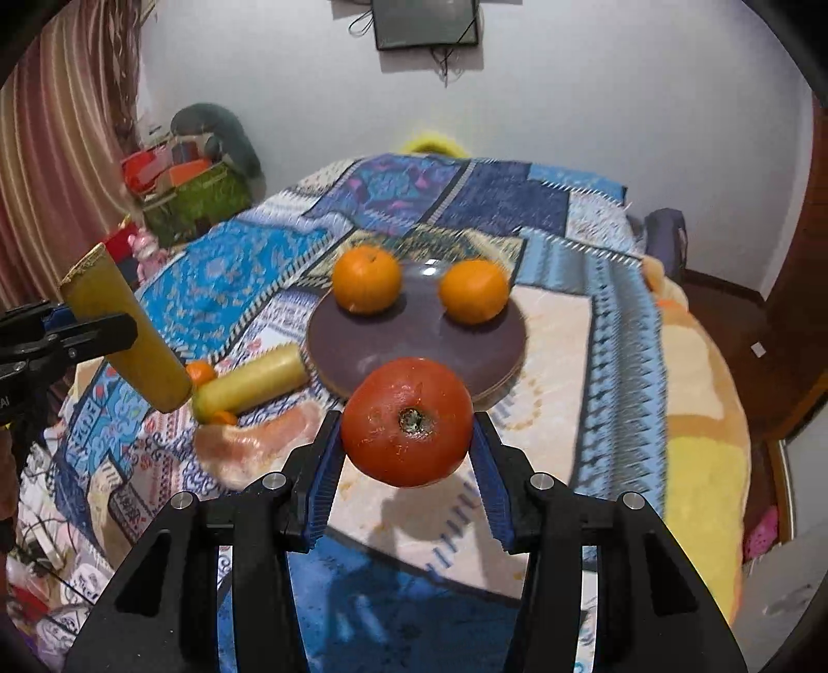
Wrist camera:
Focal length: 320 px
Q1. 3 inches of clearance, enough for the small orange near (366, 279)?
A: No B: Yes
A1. B

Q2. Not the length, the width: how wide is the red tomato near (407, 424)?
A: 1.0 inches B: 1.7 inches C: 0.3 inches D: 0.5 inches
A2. B

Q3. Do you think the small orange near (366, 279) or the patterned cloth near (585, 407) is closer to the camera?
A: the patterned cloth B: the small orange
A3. A

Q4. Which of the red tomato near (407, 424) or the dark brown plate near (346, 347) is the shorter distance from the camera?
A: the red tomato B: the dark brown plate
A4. A

